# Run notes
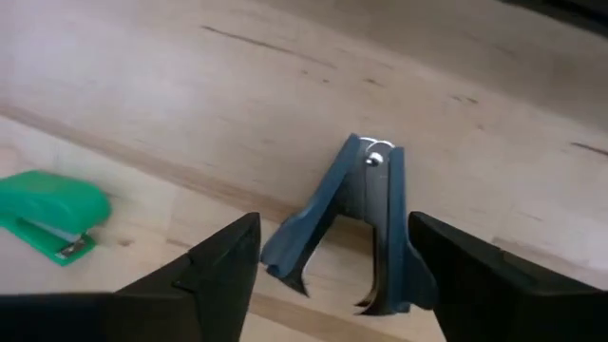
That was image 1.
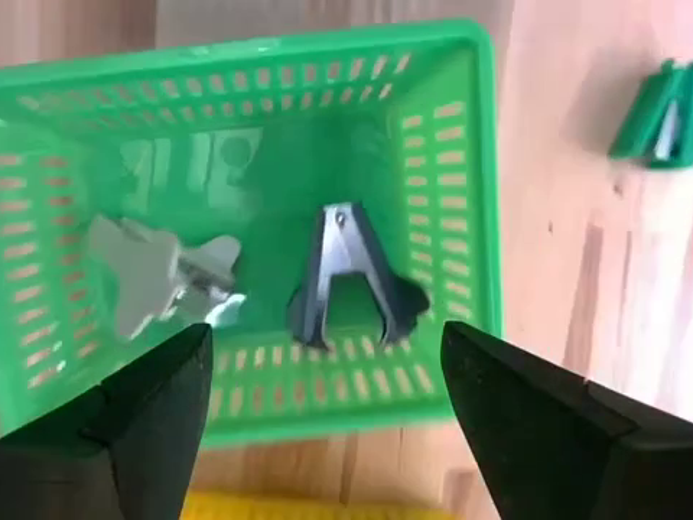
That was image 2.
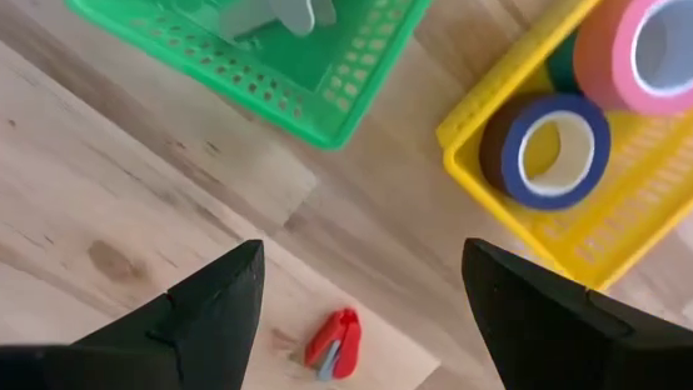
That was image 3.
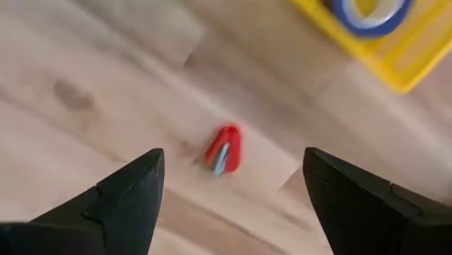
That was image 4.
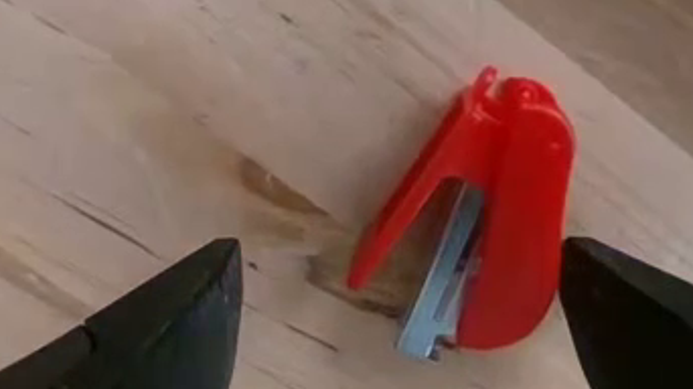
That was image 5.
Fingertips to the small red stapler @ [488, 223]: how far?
approx. 15 mm

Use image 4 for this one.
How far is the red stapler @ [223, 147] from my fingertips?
approx. 150 mm

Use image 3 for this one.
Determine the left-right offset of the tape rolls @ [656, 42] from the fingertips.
145 mm right

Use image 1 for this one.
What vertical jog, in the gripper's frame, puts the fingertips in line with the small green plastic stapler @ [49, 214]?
4 mm up

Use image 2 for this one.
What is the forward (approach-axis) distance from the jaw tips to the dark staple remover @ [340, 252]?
approx. 68 mm

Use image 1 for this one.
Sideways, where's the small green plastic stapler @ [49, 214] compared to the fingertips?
103 mm left

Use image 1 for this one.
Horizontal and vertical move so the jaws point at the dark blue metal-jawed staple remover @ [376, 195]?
11 mm right, then 15 mm up

